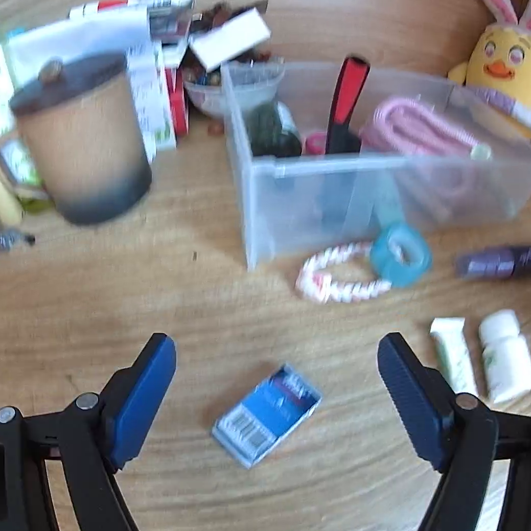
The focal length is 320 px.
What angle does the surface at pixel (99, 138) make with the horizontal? 89 degrees
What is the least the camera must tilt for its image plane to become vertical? 53 degrees
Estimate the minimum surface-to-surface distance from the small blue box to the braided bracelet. 43 mm
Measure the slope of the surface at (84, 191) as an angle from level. 90 degrees
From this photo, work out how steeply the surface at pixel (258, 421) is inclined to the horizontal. 0 degrees
